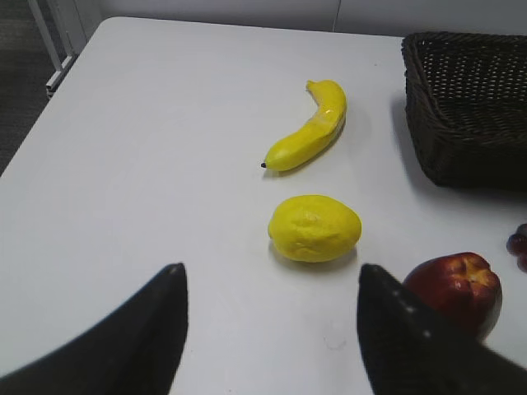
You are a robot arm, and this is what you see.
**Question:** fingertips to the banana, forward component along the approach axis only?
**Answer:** 13.3 in.

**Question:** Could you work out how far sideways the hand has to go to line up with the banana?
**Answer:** Right 1.4 in.

